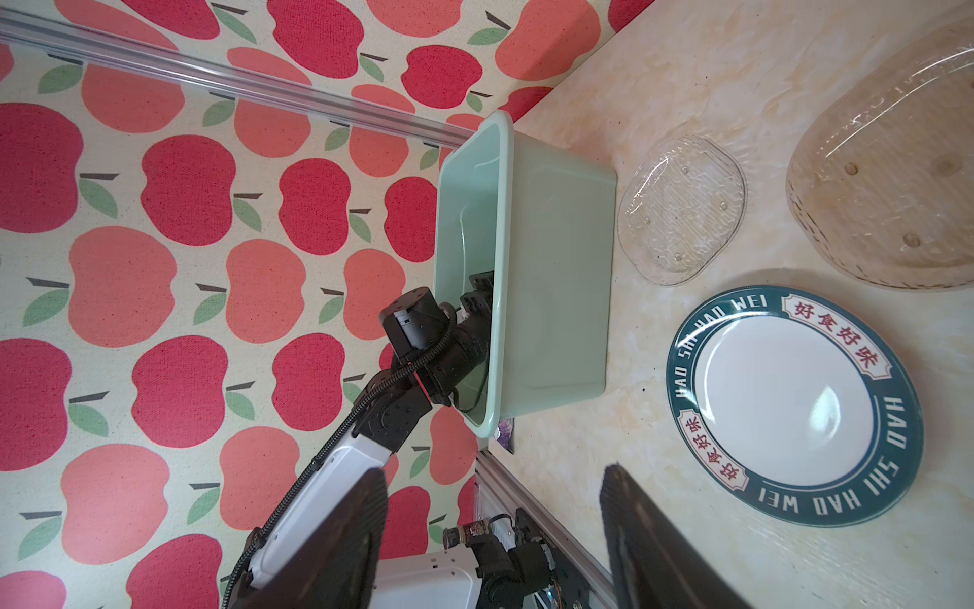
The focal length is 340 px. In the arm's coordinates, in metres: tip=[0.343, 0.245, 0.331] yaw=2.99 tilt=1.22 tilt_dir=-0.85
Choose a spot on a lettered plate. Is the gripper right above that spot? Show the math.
Lettered plate: pixel (796, 407)
Going straight down, the gripper lands at: (905, 407)
Offset right in the image ≈ -0.064 m
Offset up in the image ≈ -0.008 m
Image right, in the arm's axes = (cos(yaw), sin(yaw)) = (cos(2.99), sin(2.99)) = (-0.989, 0.151)
Image up, in the arm's axes = (-sin(yaw), cos(yaw)) = (-0.151, -0.989)
Move = offset right * image right + offset up * image up = -0.064 * (-0.989, 0.151) + (-0.008) * (-0.151, -0.989) = (0.065, -0.002) m
Goal = tip + move = (0.343, 0.245) + (0.065, -0.002) = (0.408, 0.243) m
Distance to move = sqrt(0.065^2 + (-0.002)^2) = 0.065 m
Lined up (within 0.02 m)? 0.065 >= 0.02, so no
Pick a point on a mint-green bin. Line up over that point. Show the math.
Mint-green bin: pixel (525, 216)
Going straight down, the gripper lands at: (905, 407)
Offset right in the image ≈ -0.224 m
Offset up in the image ≈ 0.180 m
Image right, in the arm's axes = (cos(yaw), sin(yaw)) = (cos(2.99), sin(2.99)) = (-0.989, 0.151)
Image up, in the arm's axes = (-sin(yaw), cos(yaw)) = (-0.151, -0.989)
Move = offset right * image right + offset up * image up = -0.224 * (-0.989, 0.151) + 0.180 * (-0.151, -0.989) = (0.194, -0.212) m
Goal = tip + move = (0.343, 0.245) + (0.194, -0.212) = (0.537, 0.033) m
Distance to move = sqrt(0.194^2 + (-0.212)^2) = 0.287 m
Already lined up (within 0.02 m)? 0.287 >= 0.02, so no
